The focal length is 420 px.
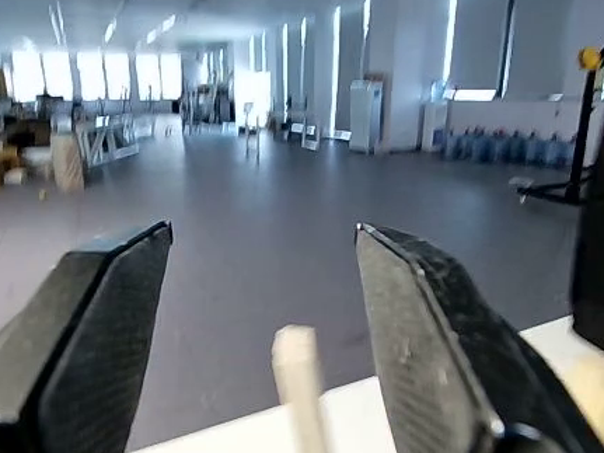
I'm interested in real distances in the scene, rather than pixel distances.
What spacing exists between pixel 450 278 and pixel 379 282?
0.02m

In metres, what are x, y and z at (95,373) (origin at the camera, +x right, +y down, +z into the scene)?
(-0.031, 0.022, 0.063)

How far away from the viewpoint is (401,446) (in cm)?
7.6

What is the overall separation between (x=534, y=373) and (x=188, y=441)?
482 millimetres

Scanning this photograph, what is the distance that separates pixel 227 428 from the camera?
48.0 centimetres

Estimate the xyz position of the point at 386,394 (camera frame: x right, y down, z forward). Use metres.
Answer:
(0.016, 0.032, 0.084)

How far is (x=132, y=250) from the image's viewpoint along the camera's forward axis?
0.255ft

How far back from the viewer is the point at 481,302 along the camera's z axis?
2.64 inches

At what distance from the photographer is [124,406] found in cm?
7.4

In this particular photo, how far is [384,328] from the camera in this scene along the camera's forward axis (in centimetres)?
8.3

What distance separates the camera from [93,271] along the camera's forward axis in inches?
2.68

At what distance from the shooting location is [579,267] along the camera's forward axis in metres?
0.72

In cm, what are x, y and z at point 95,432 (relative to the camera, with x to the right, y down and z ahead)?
(-3.1, 3.1, 6.3)

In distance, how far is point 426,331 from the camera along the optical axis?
0.07 m
